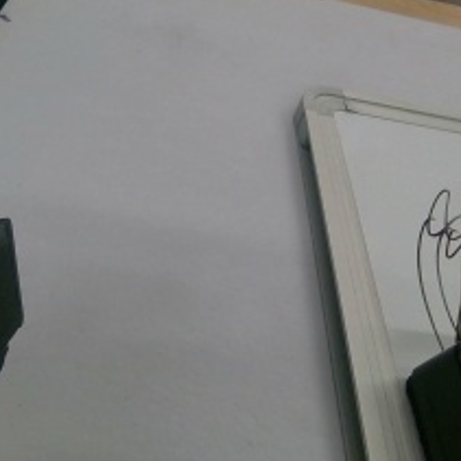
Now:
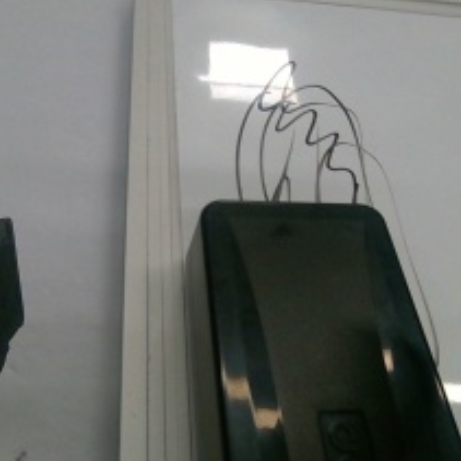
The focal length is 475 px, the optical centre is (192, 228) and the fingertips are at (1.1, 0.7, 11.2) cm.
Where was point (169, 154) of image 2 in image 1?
[367, 274]
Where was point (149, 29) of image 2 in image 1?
[325, 148]
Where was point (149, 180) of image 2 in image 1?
[357, 299]
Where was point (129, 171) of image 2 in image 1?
[339, 289]
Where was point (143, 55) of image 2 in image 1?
[325, 174]
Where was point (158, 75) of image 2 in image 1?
[342, 194]
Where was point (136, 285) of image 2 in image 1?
[367, 396]
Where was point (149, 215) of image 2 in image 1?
[364, 333]
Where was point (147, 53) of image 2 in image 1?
[328, 172]
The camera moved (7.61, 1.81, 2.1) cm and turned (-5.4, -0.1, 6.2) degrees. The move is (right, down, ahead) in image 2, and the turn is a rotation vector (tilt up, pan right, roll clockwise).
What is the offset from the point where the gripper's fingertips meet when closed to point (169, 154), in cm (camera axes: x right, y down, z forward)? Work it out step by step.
Match in image 1: (367, 274)
Lens distortion: small
Without the rotation = (367, 274) rotated by (5.4, 0.1, -6.2) degrees = (369, 210)
Shift in x = 369 - 169 = 200 px
Pixels from centre = 369 - 192 = 177 px
Depth = (focal length * move right - pixels from centre * move ahead) / shift = (475 * 7.61 - 177 * 2.1) / 200 = (3614.75 - 371.7) / 200 = 3243.05 / 200 = 16.2 cm
Right of the camera = (x - centre x) * depth / focal length = (169 - 192) * 16.2 / 475 = -0.8 cm
Down from the camera = (y - centre y) * depth / focal length = (154 - 228) * 16.2 / 475 = -2.5 cm
From the fingertips = (right, down, depth) - fingertips = (-0.8, -2.5, 16.2) - (1.1, 0.7, 11.2) = (-1.9, -3.2, 5.0) cm
Between the fingers? no
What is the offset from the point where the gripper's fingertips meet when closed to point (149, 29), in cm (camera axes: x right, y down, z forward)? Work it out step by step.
Match in image 1: (325, 148)
Lens distortion: small
Without the rotation = (325, 148) rotated by (5.4, 0.1, -6.2) degrees = (317, 87)
Shift in x = 317 - 149 = 168 px
Pixels from centre = 317 - 192 = 125 px
Depth = (focal length * move right - pixels from centre * move ahead) / shift = (475 * 7.61 - 125 * 2.1) / 168 = (3614.75 - 262.5) / 168 = 3352.25 / 168 = 20.0 cm
Right of the camera = (x - centre x) * depth / focal length = (149 - 192) * 20.0 / 475 = -1.8 cm
Down from the camera = (y - centre y) * depth / focal length = (29 - 228) * 20.0 / 475 = -8.4 cm
From the fingertips = (right, down, depth) - fingertips = (-1.8, -8.4, 20.0) - (1.1, 0.7, 11.2) = (-2.9, -9.1, 8.8) cm
Between the fingers? no
